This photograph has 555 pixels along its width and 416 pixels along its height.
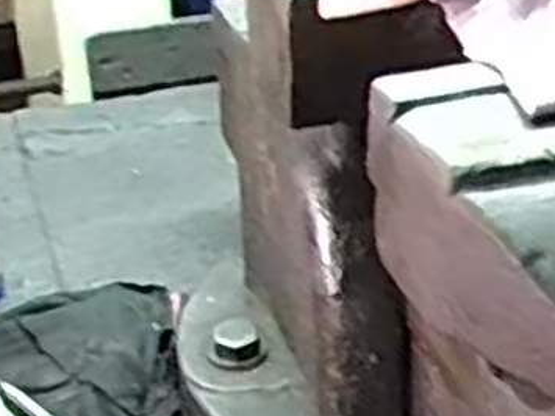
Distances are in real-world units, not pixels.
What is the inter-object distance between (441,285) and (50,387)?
37.8 cm

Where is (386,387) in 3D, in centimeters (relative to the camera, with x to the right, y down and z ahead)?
(4.6, 7.5, 48.9)

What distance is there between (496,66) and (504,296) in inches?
2.96

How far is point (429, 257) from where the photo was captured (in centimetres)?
30.6

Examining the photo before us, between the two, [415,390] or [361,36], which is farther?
[415,390]

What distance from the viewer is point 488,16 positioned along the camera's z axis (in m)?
0.34

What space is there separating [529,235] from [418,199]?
32mm

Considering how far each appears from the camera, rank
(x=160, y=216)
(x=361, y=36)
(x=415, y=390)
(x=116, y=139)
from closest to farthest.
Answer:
(x=361, y=36) < (x=415, y=390) < (x=160, y=216) < (x=116, y=139)

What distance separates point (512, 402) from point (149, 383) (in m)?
0.29

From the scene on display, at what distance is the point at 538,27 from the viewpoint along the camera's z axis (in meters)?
0.33

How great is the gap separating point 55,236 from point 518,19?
50.0cm

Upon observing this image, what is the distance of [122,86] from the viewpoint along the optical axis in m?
1.01

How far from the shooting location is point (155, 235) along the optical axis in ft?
2.70

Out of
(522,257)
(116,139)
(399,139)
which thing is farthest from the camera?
(116,139)

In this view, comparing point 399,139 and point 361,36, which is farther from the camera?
point 361,36

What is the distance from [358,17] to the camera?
1.244ft

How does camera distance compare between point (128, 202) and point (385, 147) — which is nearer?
point (385, 147)

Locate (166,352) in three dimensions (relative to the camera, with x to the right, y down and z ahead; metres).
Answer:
(-0.060, 0.079, 0.633)

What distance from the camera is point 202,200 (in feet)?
2.74

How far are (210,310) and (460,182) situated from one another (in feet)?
1.25

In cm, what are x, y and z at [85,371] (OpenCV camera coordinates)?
(-10.4, 8.8, 62.7)

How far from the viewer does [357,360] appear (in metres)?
0.49

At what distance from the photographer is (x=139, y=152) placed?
91.7cm
